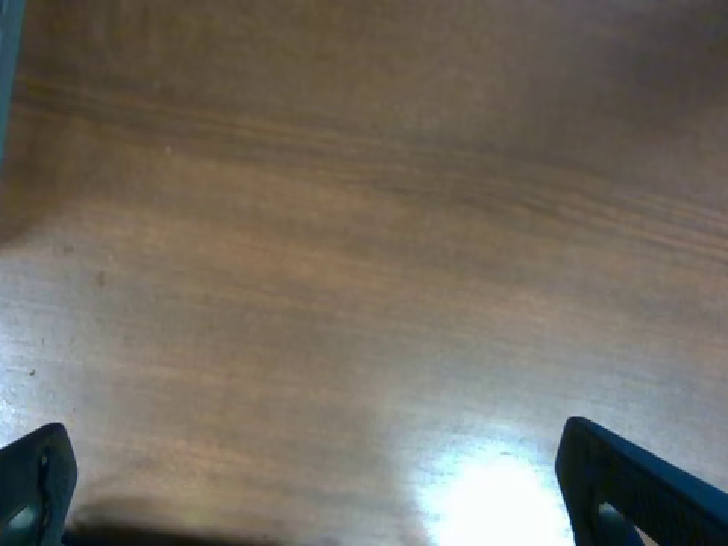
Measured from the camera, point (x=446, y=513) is 419 mm away.
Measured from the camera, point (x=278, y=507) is 397 mm away.
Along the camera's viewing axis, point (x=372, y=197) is 376 mm out.
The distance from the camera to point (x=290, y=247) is 371 mm.
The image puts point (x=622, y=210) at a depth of 407 mm.
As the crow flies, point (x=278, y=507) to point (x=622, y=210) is 366 mm.
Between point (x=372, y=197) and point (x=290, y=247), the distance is 73 mm.
